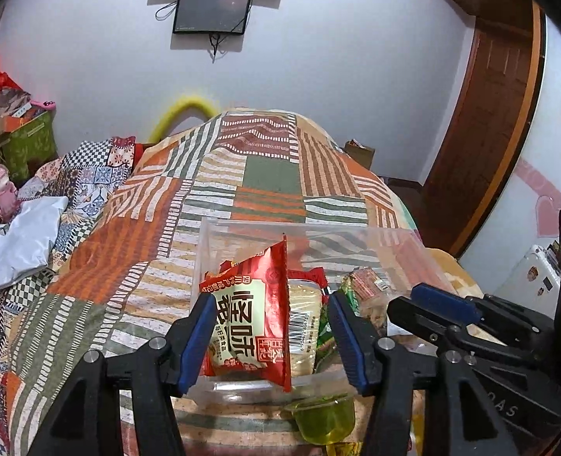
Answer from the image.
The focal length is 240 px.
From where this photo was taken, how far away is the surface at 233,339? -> About 0.128 m.
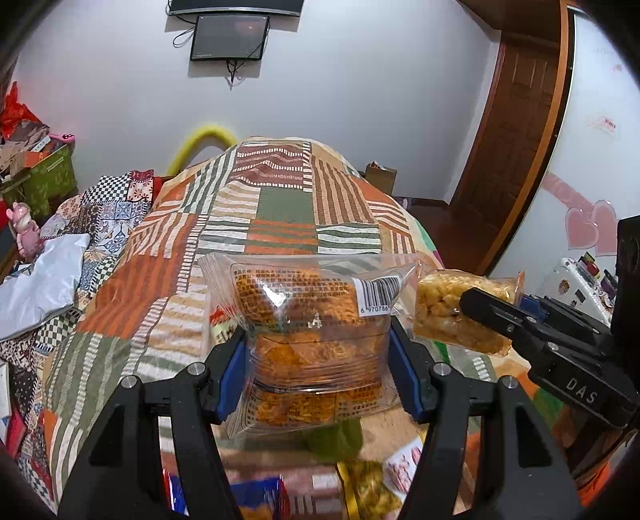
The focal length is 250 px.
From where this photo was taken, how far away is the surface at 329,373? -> About 0.085 m.
